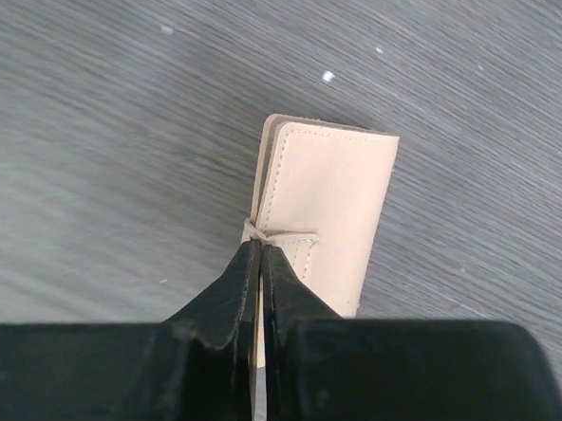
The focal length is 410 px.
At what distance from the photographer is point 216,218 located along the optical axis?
0.690ft

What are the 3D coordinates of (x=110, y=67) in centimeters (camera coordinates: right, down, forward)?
(-8.0, -6.7, 18.8)

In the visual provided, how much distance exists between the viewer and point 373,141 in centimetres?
17.0

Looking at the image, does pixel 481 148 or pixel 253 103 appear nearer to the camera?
pixel 253 103

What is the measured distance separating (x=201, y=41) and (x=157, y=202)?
0.08 metres

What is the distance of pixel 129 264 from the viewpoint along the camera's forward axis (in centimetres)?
20.8

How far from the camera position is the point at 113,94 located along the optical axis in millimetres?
191

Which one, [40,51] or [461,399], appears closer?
[461,399]

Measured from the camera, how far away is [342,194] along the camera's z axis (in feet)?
0.54

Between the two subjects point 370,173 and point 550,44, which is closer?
point 370,173

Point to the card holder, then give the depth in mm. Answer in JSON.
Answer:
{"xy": [332, 208], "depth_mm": 165}

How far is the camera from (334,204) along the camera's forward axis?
0.17 meters

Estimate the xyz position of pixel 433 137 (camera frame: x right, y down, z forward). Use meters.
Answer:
(0.080, -0.038, 0.219)

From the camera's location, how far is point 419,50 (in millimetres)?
209

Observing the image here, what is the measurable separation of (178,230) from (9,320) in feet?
0.34

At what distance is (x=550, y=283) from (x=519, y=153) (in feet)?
0.28

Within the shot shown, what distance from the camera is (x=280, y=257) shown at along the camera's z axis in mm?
128

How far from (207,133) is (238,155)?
1.9 cm
